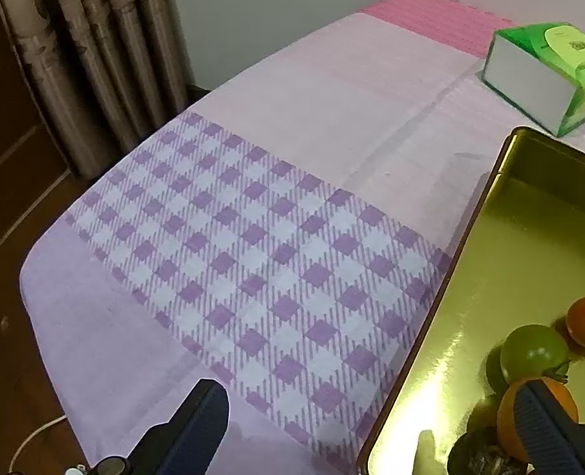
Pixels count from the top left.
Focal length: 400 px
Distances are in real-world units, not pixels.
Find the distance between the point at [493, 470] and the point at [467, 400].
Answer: 0.044 m
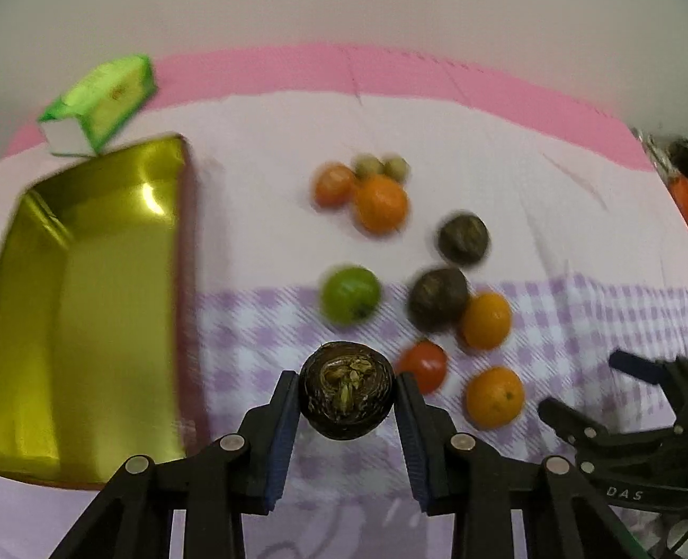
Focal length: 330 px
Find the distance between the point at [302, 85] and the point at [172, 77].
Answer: 0.195 m
